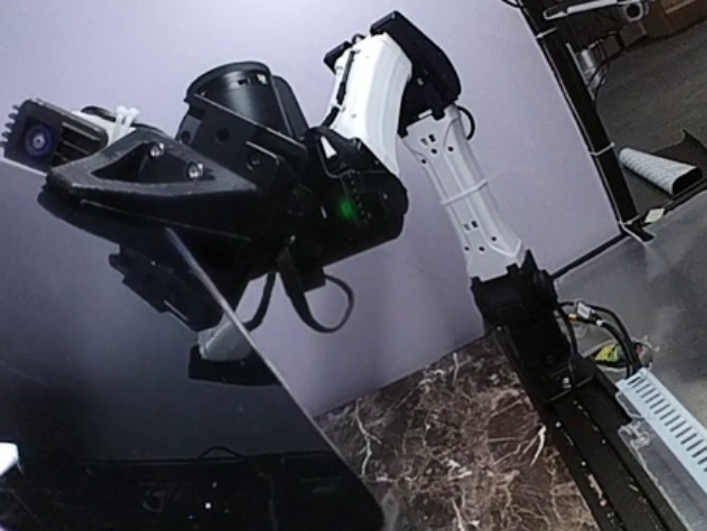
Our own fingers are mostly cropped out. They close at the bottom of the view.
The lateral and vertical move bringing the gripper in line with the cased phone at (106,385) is 4 centimeters to the left and 4 centimeters up.
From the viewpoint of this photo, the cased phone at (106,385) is 8 centimeters away.
